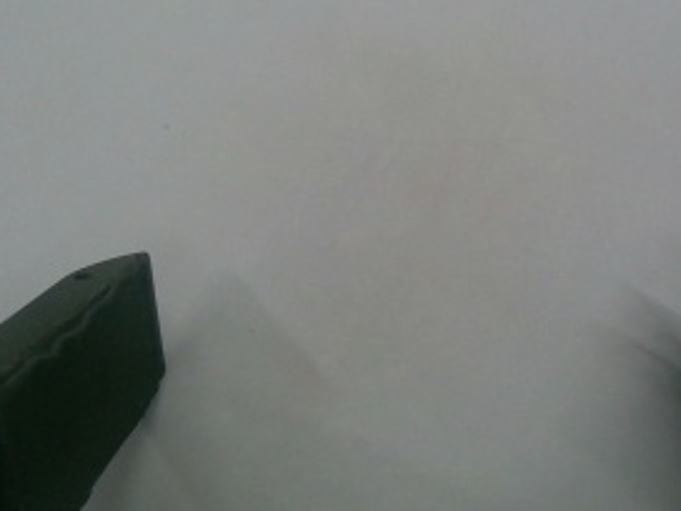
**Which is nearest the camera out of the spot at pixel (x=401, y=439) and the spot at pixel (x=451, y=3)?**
the spot at pixel (x=401, y=439)

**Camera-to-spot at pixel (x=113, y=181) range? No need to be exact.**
5 inches

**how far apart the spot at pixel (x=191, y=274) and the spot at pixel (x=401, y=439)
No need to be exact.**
2 inches

